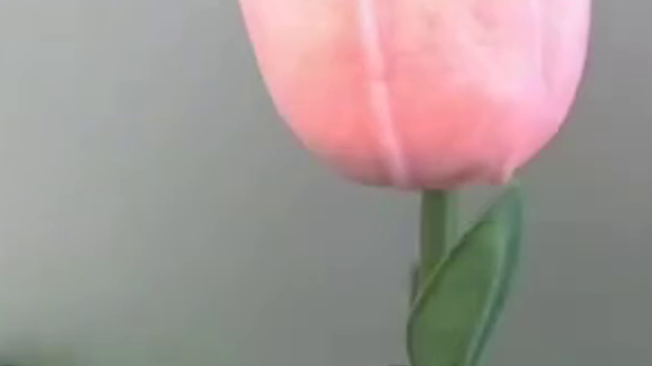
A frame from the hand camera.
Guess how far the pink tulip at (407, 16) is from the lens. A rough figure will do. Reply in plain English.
Relative to the camera, the pink tulip at (407, 16) sits at a depth of 8 cm.
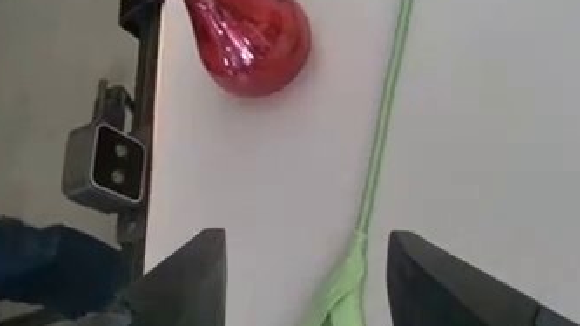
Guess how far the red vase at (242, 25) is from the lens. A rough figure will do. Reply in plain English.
Relative to the camera, the red vase at (242, 25) sits at a depth of 31 cm.
